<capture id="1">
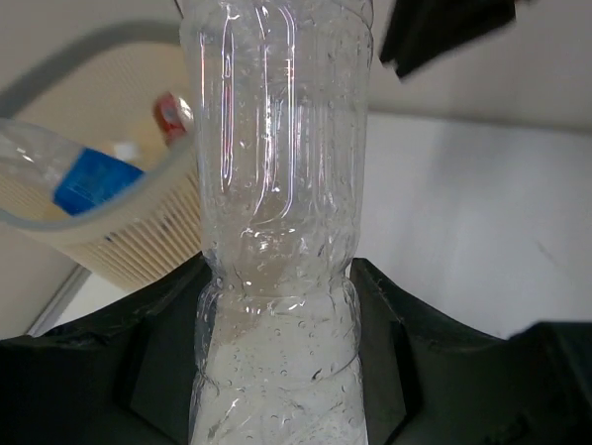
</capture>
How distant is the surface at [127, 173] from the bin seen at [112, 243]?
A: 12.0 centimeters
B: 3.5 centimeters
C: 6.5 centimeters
A
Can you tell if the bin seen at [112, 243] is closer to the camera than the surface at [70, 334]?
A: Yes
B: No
B
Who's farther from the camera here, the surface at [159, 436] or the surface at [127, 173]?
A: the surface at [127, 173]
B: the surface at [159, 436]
A
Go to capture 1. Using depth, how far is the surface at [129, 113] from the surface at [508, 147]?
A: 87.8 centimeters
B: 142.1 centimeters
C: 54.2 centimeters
C
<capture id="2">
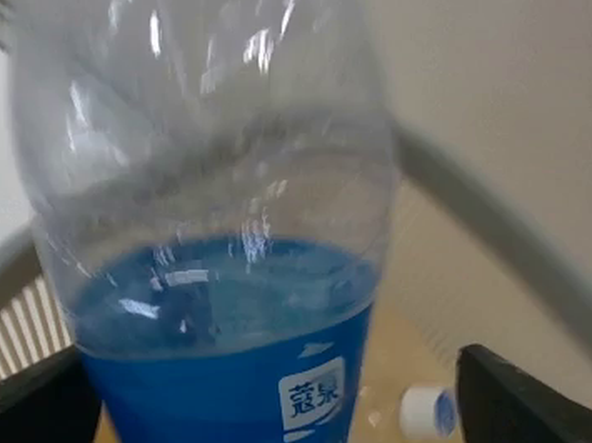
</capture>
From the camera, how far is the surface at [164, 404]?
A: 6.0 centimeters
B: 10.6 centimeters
B
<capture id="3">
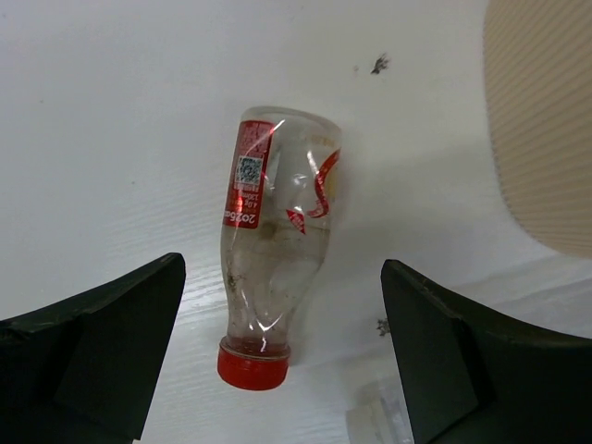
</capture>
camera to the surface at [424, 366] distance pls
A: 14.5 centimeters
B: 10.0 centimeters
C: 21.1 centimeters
B
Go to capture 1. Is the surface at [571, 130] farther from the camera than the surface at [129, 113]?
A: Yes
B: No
A
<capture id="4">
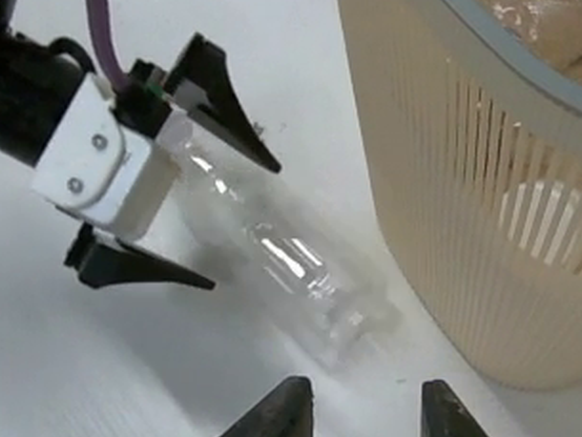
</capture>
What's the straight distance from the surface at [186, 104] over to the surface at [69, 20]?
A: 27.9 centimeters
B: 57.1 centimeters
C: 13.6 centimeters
A
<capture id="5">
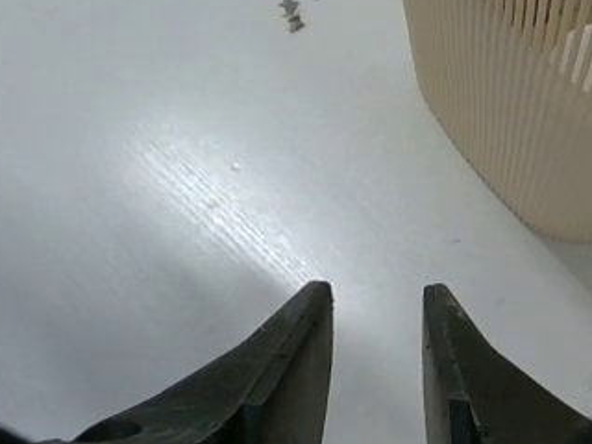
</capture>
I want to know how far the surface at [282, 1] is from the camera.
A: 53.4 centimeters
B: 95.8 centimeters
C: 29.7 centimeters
A
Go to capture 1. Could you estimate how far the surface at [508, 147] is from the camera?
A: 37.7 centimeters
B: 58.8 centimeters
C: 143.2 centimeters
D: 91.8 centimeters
B
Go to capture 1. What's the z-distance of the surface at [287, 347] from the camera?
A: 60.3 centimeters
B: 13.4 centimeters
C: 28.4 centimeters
B
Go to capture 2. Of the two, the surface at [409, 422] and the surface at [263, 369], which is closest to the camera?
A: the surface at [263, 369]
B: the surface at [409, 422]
A
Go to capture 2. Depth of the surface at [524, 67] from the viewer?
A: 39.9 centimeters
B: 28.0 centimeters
A
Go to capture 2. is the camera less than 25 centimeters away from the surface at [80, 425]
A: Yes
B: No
A
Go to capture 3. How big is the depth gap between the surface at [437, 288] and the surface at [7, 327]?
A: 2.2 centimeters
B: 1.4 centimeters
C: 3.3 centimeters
C
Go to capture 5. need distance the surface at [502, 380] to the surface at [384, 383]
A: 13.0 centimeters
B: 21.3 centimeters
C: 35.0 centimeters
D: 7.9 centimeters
C
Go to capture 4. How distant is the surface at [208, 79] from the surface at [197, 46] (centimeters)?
1.7 centimeters
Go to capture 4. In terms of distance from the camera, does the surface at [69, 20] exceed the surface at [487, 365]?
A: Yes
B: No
A
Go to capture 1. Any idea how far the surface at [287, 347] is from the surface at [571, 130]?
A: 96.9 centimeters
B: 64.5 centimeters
B
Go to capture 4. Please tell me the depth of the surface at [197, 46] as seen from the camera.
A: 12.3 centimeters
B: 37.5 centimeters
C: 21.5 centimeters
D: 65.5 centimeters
B
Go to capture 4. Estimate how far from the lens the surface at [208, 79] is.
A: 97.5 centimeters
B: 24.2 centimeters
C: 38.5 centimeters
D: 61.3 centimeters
C
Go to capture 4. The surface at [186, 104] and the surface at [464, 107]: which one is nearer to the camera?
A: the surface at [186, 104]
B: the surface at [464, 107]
B
